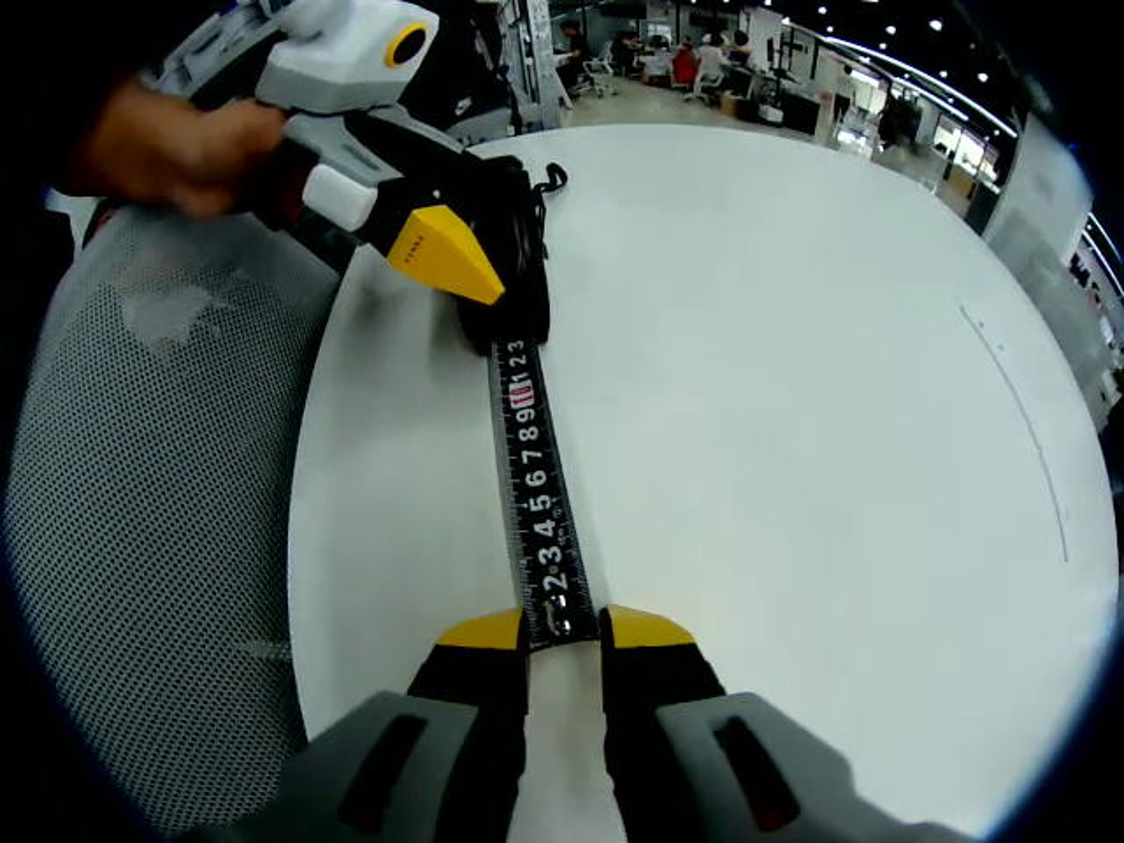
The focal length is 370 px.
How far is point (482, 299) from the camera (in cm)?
14.4
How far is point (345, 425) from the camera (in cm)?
17.5
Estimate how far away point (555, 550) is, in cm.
11.9
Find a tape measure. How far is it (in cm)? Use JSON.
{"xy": [559, 606], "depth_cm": 10.8}
